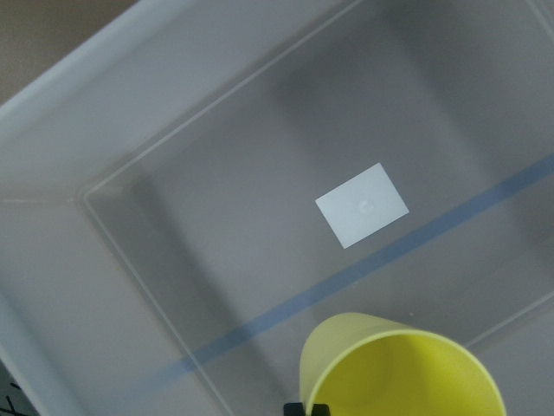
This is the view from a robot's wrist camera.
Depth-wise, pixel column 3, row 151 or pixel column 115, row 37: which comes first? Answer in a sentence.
Between pixel column 3, row 151 and pixel column 115, row 37, the one that comes first in depth is pixel column 115, row 37.
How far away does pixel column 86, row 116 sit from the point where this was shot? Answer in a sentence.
The camera sees pixel column 86, row 116 at a depth of 20.4 cm.
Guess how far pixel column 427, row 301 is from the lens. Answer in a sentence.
The camera is separated from pixel column 427, row 301 by 24.5 cm.
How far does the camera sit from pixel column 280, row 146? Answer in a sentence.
Judging by eye, pixel column 280, row 146 is 24.6 cm from the camera.
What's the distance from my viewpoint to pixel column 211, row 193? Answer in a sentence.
From where the picture was taken, pixel column 211, row 193 is about 25.2 cm away.
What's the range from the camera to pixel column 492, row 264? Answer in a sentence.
From where the picture was taken, pixel column 492, row 264 is about 24.1 cm away.
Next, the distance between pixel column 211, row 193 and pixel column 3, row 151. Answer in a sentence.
The straight-line distance between pixel column 211, row 193 and pixel column 3, row 151 is 11.0 cm.
